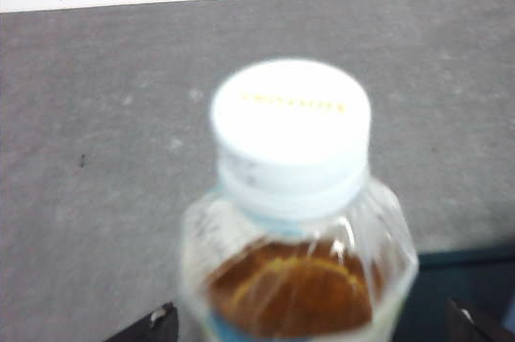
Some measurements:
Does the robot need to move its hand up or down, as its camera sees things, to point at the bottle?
up
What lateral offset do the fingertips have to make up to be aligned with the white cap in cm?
left: 0.6
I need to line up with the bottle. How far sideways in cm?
left: 0.6
